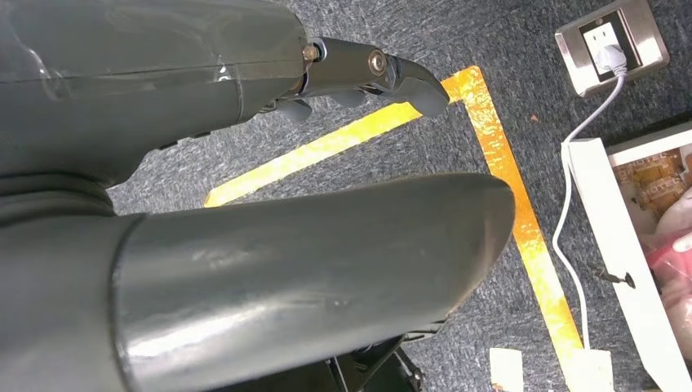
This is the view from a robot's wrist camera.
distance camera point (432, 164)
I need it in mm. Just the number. 731
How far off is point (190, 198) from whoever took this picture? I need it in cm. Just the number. 100.7
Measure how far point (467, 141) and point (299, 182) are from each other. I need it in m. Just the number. 0.399
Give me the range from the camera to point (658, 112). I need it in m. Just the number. 0.569
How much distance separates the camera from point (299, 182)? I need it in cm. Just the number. 86.1
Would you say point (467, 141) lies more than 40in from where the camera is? no
